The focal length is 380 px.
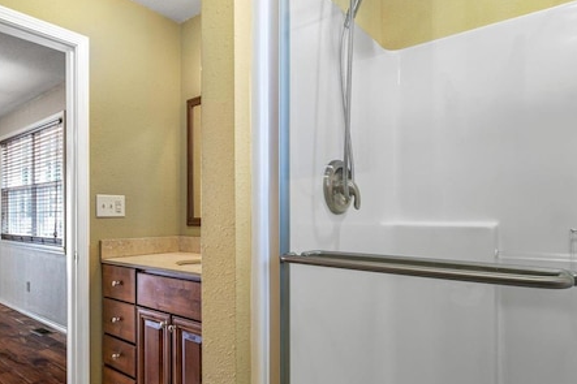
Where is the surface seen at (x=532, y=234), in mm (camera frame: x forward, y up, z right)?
(1289, -142, 764)

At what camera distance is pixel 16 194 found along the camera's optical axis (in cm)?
409

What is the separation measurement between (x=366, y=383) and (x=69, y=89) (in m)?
1.93

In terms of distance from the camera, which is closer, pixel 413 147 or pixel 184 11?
pixel 413 147

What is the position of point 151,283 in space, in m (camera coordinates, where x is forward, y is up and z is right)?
(1.67, -0.43, -0.64)

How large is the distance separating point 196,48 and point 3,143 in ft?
11.7

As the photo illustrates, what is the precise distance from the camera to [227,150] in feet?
3.08

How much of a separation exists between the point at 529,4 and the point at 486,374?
1217 mm

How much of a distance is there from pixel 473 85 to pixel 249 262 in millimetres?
1051

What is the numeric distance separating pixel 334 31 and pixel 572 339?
1180 millimetres

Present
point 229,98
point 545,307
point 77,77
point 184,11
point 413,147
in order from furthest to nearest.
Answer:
point 184,11, point 77,77, point 413,147, point 545,307, point 229,98

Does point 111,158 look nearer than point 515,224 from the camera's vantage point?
No

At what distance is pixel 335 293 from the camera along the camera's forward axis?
1.19m

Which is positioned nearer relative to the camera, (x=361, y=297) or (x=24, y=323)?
(x=361, y=297)

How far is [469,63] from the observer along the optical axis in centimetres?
145

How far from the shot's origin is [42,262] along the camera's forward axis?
3.59 metres

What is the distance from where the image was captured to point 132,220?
6.88 feet

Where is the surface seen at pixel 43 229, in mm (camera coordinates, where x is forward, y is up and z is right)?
(3646, -394, -2565)

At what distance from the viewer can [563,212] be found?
1244 millimetres

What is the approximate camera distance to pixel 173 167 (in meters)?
2.39

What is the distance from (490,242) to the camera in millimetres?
1323

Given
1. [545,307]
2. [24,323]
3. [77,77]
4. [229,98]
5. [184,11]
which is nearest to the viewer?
[229,98]

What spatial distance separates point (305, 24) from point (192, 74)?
146cm
